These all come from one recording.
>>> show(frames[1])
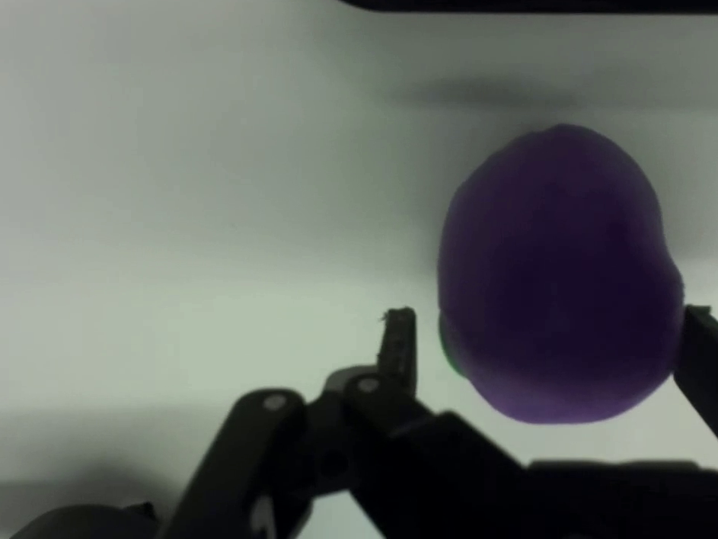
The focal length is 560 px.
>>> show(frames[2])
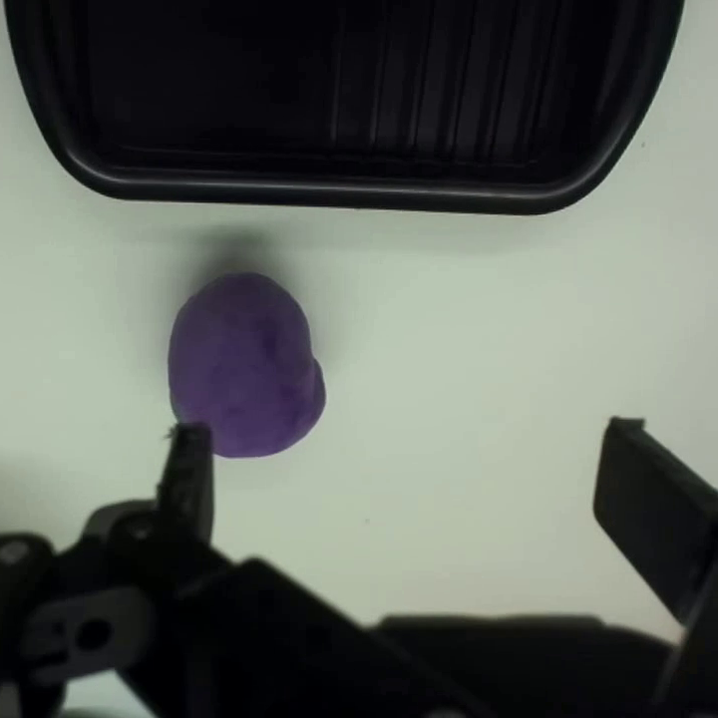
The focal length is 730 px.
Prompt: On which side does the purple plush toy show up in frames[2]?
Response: left

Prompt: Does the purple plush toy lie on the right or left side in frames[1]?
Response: right

